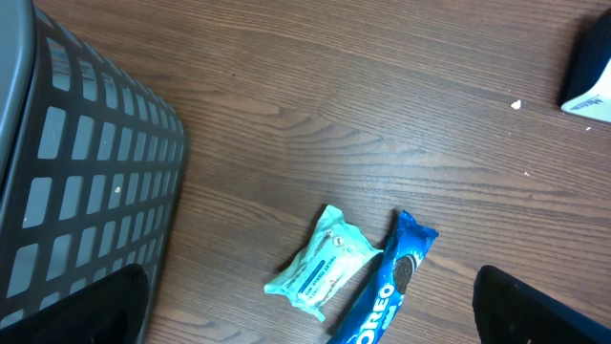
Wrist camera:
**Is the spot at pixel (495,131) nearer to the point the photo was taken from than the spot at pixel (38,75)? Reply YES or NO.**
NO

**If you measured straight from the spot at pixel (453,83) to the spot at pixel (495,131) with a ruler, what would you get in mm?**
79 millimeters

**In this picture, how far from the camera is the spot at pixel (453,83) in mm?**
383 millimeters

